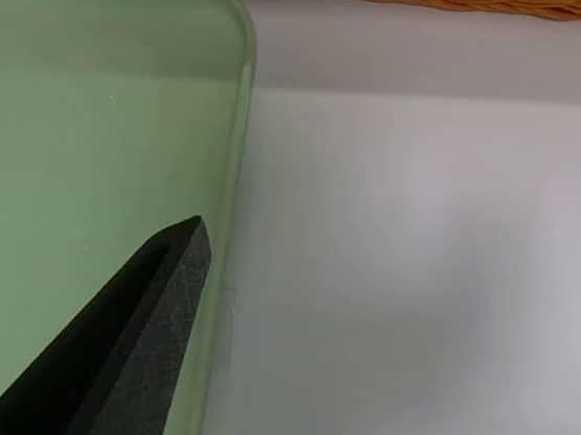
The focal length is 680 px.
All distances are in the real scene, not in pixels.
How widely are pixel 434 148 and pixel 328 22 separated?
7.4 cm

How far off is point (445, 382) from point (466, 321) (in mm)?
24

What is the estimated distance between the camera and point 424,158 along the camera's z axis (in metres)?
0.270

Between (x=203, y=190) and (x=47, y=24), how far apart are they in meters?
0.106

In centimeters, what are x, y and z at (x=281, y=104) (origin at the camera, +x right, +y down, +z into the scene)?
(-0.2, -4.6, 28.9)

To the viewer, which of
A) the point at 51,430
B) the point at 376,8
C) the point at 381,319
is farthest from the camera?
the point at 376,8

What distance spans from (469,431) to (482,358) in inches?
1.06

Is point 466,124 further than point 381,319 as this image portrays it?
Yes

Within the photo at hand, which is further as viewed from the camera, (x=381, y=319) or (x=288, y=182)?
(x=288, y=182)

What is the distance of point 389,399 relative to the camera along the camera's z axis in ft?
0.792

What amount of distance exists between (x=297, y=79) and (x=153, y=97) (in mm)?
60

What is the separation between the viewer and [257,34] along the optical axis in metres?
0.302

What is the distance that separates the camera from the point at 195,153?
286 mm

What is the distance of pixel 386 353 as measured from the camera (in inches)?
9.74

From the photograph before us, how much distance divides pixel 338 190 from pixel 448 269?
2.14 inches

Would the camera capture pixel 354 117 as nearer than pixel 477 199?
No

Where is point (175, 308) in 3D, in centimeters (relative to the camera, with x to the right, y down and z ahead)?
(-1.7, 1.4, 10.7)

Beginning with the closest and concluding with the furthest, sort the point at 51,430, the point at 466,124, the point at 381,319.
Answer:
the point at 51,430 → the point at 381,319 → the point at 466,124

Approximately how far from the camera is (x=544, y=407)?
23.0 cm

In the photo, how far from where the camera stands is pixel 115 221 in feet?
0.924

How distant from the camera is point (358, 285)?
0.846 ft

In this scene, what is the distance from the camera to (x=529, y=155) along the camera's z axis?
263 millimetres

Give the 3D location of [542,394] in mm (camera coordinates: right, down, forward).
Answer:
(92, 65, 232)
